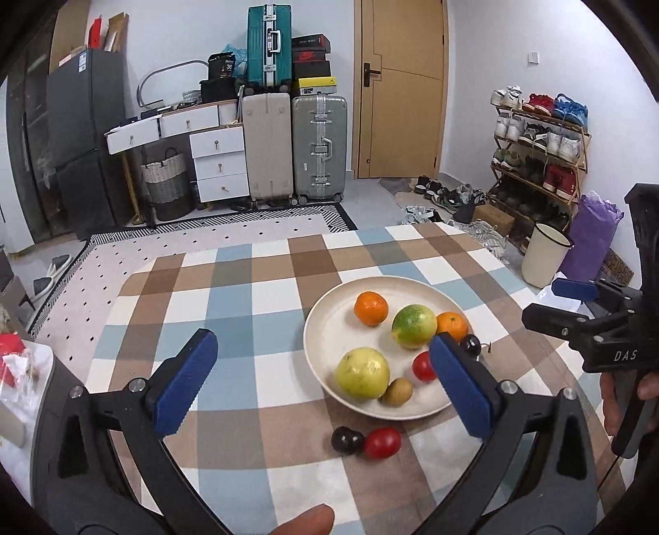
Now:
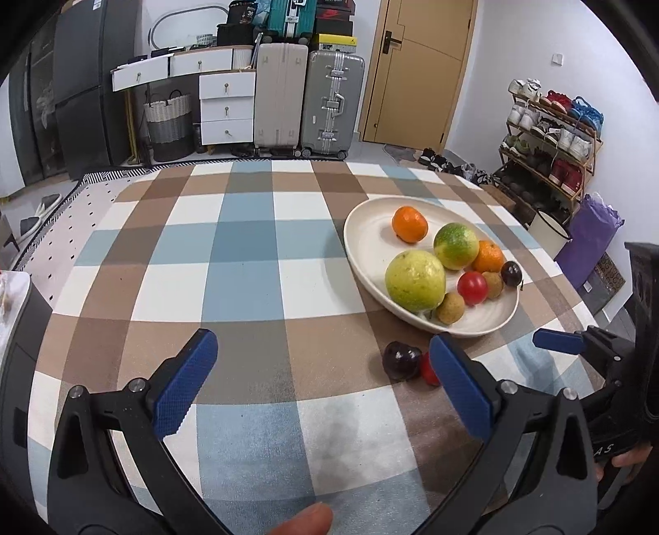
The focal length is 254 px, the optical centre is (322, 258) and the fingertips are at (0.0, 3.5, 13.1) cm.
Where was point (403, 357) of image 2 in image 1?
[347, 440]
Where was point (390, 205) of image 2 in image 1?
[355, 288]
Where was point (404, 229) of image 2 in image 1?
[365, 315]
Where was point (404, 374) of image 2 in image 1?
[349, 451]
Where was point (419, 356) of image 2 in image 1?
[360, 439]
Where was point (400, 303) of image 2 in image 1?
[345, 397]
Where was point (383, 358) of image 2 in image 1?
[332, 439]
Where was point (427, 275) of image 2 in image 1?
[366, 376]
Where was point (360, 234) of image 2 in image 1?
[324, 324]
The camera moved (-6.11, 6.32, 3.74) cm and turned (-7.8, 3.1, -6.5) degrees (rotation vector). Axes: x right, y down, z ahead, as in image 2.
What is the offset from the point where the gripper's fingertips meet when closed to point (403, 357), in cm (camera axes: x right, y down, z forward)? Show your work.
Match in image 1: (347, 440)
Lens distortion: too large to triangulate
Depth: about 15.3 cm
Right of the camera: about 5.3 cm
Down from the camera: about 6.6 cm
Offset = (right, down, depth) - fingertips = (5.3, 6.6, 15.3) - (0.0, 3.5, 13.1) = (5.3, 3.1, 2.2) cm
If I closed now, would that point be between the fingertips? no
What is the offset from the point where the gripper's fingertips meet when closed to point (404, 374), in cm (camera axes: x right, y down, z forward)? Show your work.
Match in image 1: (349, 451)
Lens distortion: too large to triangulate
Depth: about 15.2 cm
Right of the camera: about 5.5 cm
Down from the camera: about 7.8 cm
Offset = (right, down, depth) - fingertips = (5.5, 7.8, 15.2) - (0.0, 3.5, 13.1) = (5.5, 4.3, 2.1) cm
If I closed now, would that point be between the fingertips? no
